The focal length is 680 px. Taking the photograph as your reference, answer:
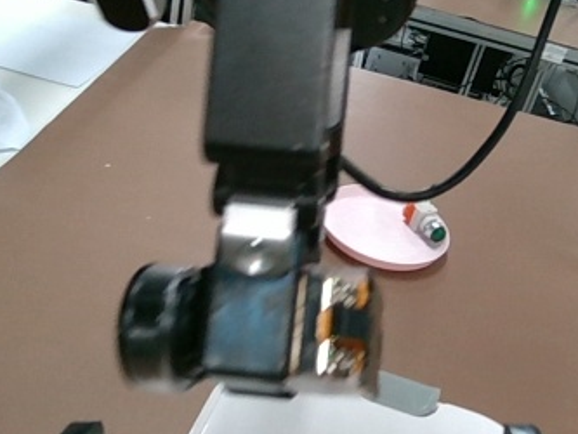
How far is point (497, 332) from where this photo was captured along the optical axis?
796mm

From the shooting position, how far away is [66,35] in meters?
1.275

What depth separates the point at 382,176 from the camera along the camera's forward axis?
1058 mm

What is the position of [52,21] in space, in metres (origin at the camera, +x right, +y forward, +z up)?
(-0.448, 1.316, 0.373)

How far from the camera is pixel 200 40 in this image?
1.376 meters

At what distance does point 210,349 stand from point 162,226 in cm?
63.1

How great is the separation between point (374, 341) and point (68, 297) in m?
0.545

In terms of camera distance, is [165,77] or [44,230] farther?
[165,77]

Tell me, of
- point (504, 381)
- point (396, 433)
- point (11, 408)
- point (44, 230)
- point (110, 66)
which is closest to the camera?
point (396, 433)

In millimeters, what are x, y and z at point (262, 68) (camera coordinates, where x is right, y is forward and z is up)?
(-8, 213, 47)

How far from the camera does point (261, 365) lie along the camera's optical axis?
223 mm

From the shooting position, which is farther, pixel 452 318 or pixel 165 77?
pixel 165 77

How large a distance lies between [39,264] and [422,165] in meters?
0.629

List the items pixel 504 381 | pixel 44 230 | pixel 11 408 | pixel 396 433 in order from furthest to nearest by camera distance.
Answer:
pixel 44 230 > pixel 504 381 > pixel 11 408 > pixel 396 433

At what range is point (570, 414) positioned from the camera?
70.5 centimetres

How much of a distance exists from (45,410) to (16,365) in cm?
6.0

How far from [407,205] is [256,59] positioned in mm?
758

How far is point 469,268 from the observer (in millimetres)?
892

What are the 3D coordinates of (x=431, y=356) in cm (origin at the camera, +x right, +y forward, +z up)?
(16.0, 74.2, -15.6)

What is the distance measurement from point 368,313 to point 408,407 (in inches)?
10.31

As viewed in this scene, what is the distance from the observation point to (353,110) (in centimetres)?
124.8

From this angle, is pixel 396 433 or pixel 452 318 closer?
pixel 396 433

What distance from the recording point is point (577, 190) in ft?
3.768
